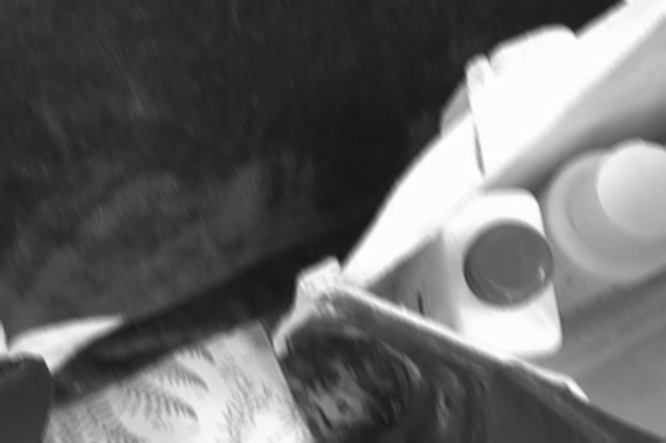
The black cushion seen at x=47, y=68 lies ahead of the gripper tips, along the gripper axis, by 16.2 cm.
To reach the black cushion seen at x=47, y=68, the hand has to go left.
